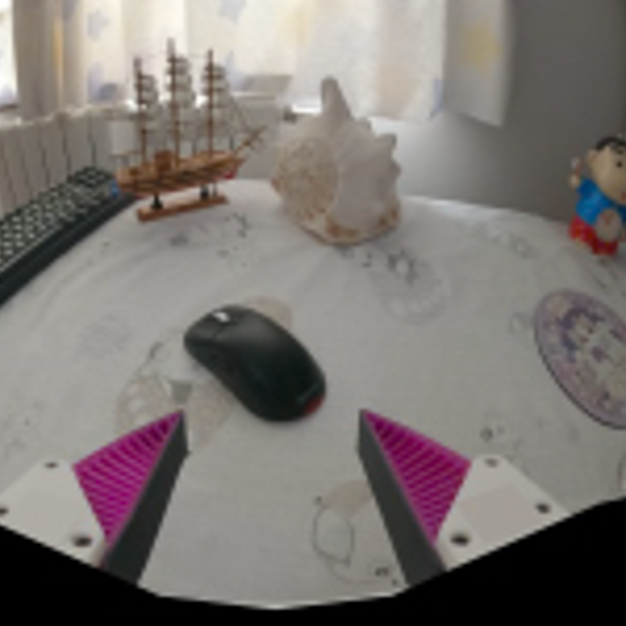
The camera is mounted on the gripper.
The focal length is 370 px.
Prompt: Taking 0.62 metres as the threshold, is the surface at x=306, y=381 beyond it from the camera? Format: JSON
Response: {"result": false}

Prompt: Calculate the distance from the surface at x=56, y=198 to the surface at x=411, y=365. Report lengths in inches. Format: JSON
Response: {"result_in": 19.5}

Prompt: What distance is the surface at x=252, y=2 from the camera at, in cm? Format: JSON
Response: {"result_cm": 51.5}

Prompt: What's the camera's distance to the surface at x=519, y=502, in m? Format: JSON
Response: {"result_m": 0.077}

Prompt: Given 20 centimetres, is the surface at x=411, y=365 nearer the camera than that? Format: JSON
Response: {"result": false}

